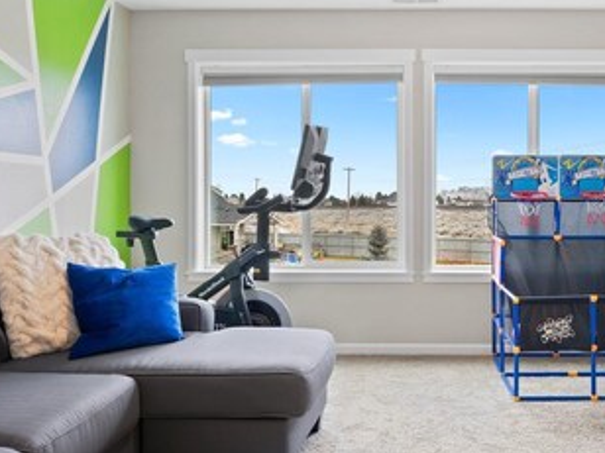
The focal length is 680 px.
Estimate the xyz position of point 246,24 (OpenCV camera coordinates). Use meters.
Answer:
(-0.38, -1.43, 4.82)

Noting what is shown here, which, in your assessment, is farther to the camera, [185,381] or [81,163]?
[81,163]

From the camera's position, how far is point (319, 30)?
4727mm

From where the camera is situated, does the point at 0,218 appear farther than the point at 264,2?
No

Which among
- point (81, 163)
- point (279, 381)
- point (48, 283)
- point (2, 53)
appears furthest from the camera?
point (81, 163)

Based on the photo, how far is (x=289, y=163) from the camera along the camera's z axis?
5.00m

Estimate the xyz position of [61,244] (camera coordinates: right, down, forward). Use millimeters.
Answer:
(-1039, 69, 3238)

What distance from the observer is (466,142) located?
4.73 meters

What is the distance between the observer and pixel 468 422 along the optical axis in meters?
3.30

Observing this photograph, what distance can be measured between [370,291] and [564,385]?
1.50 m

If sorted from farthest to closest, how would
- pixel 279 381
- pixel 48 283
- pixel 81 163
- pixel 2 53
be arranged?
pixel 81 163 > pixel 2 53 > pixel 48 283 > pixel 279 381

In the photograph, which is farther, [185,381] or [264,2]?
[264,2]

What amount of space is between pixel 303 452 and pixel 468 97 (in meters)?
2.79

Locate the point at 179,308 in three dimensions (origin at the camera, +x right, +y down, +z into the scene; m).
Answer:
(-0.55, 0.38, 3.33)

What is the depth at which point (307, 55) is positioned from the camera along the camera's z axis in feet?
15.6

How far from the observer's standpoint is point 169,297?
10.2 ft

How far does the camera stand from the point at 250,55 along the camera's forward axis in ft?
15.8

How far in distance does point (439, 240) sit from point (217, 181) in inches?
65.5

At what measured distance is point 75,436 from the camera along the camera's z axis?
86.6 inches

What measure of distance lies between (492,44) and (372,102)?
946 millimetres

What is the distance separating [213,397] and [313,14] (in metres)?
3.02

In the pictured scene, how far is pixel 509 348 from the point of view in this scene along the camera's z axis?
383 centimetres

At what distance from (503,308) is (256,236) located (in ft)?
5.82
